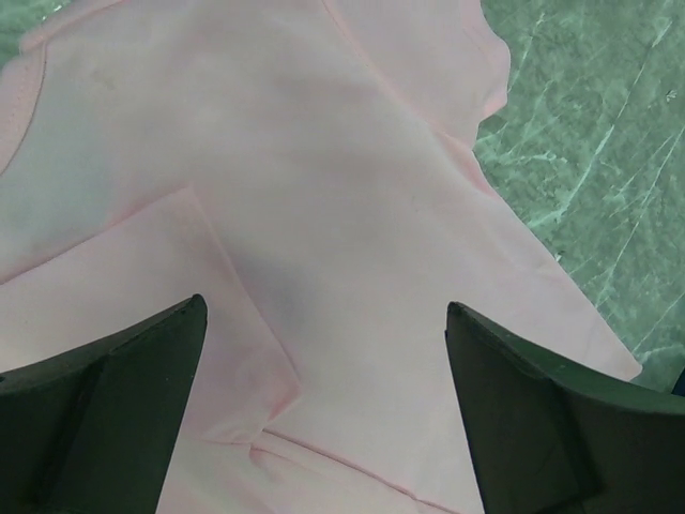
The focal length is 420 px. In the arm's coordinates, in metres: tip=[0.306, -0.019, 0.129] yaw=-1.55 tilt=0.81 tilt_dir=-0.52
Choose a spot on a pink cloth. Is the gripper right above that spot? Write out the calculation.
Pink cloth: pixel (262, 155)
Where the gripper would land: (239, 251)
Gap right in the image ≈ 0.015 m
Gap up in the image ≈ 0.057 m
Image right, in the arm's axes = (cos(yaw), sin(yaw)) = (cos(-1.55), sin(-1.55)) = (0.021, -1.000)
Image up, in the arm's axes = (-sin(yaw), cos(yaw)) = (1.000, 0.021)
Move = gap right × image right + gap up × image up = 0.015 × (0.021, -1.000) + 0.057 × (1.000, 0.021) = (0.057, -0.014) m
Target = tip + move = (0.306, -0.019) + (0.057, -0.014) = (0.363, -0.033) m
Length of the move = √(0.057² + (-0.014)²) = 0.059 m
Lined up (within 0.02 m)? 0.059 ≥ 0.02, so no
